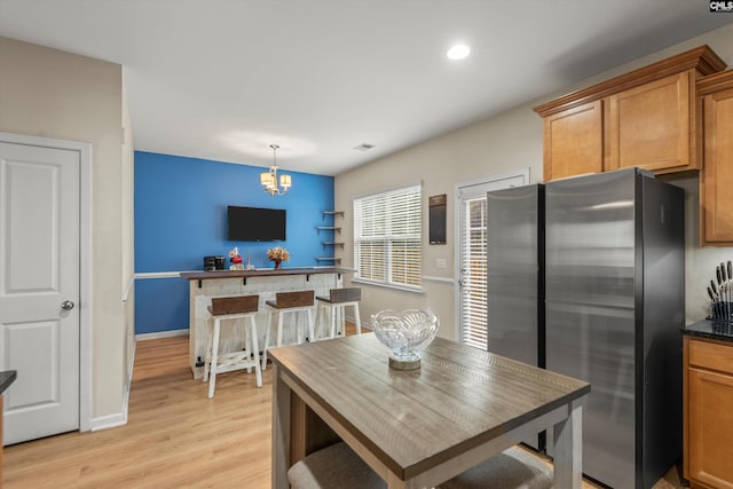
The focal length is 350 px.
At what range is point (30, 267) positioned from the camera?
2441mm

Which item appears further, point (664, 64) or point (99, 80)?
point (99, 80)

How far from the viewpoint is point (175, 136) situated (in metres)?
4.42

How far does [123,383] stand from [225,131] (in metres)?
2.89

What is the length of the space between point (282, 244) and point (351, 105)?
3426 millimetres

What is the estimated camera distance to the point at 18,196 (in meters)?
2.39

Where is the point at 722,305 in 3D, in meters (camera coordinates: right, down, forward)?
(2.20, 0.38, 2.14)

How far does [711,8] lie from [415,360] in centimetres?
269

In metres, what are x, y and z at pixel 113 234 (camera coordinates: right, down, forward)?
(-1.97, -0.08, 2.70)

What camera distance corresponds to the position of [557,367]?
220cm

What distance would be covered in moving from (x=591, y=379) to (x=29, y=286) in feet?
12.3

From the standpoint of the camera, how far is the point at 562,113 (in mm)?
2598

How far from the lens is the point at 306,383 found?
1.23 meters

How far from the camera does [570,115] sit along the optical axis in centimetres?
255

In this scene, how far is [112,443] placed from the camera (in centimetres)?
244

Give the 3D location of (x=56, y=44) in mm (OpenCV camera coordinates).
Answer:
(-2165, -1401, 2418)

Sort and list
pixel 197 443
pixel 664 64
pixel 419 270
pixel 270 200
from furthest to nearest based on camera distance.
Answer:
1. pixel 270 200
2. pixel 419 270
3. pixel 197 443
4. pixel 664 64

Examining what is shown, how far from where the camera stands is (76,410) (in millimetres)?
2568

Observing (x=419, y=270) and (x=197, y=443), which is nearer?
(x=197, y=443)

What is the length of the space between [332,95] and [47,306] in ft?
9.17

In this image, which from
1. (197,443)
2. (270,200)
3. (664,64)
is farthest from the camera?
(270,200)

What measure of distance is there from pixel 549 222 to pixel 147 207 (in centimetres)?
533

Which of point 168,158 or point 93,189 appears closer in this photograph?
point 93,189
